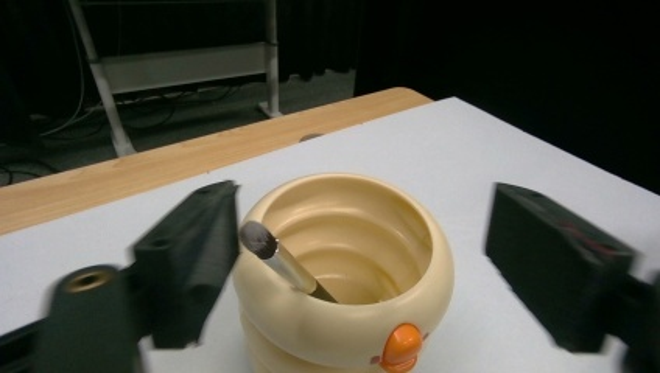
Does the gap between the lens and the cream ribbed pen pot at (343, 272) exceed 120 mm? yes
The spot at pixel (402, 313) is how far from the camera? Somewhere near 125 mm.
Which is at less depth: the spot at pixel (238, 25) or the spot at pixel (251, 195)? The spot at pixel (251, 195) is closer.
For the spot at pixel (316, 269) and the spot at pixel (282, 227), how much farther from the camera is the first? 29 mm behind.
